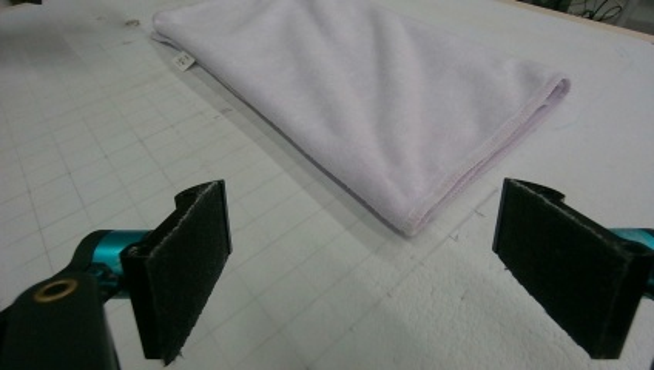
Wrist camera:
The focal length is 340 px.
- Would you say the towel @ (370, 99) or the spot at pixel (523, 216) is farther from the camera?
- The towel @ (370, 99).
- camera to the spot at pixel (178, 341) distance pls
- 0.07 meters.
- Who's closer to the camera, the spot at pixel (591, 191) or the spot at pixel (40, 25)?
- The spot at pixel (591, 191).
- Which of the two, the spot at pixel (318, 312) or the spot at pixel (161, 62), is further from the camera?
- The spot at pixel (161, 62).
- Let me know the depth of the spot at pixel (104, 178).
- 0.21 meters.
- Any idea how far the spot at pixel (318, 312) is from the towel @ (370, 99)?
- 0.17 meters.
